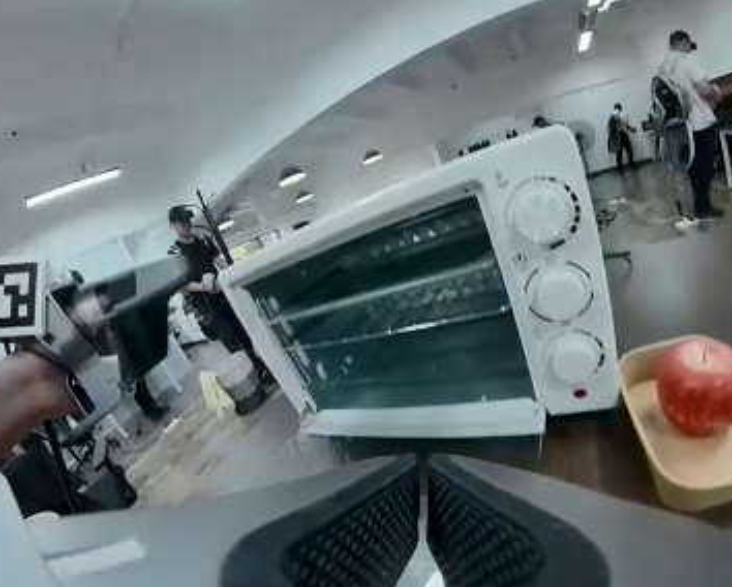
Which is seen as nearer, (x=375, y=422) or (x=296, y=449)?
(x=375, y=422)

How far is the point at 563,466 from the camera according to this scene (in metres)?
0.225

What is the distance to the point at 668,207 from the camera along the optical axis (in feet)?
7.749

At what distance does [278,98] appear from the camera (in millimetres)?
3166

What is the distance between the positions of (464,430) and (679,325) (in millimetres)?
329

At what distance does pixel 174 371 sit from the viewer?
4476 millimetres

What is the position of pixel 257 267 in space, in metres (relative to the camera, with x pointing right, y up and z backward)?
(-0.128, 0.030, -0.368)

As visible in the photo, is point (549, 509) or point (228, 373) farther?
point (228, 373)

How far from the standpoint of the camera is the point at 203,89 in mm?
3625

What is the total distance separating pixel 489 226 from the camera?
8.71 inches

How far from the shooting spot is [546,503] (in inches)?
2.42

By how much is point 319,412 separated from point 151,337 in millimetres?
258

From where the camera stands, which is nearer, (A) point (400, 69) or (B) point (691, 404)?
(B) point (691, 404)

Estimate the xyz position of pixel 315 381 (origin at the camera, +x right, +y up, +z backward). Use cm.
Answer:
(-7.9, -13.3, -47.1)

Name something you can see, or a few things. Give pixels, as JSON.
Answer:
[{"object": "oven", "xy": [393, 311]}]

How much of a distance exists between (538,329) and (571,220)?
0.097 meters

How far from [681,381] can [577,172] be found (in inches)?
7.23

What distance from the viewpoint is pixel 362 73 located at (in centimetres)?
257.3
